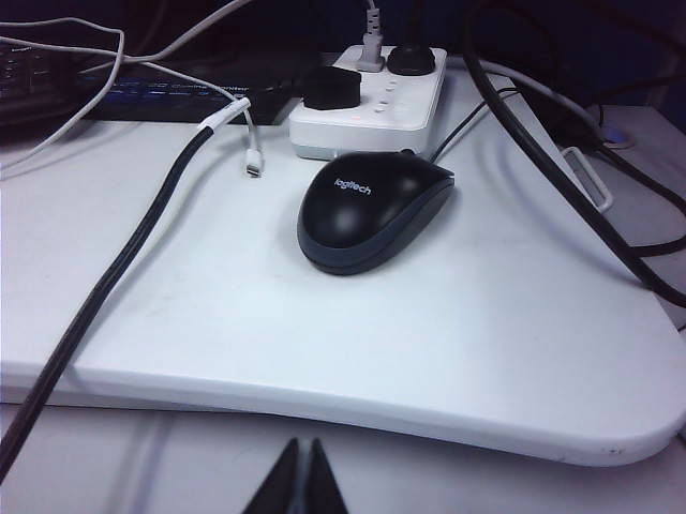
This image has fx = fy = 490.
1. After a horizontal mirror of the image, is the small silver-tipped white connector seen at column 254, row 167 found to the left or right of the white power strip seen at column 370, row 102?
right
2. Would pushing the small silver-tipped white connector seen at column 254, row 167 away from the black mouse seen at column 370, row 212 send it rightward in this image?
no
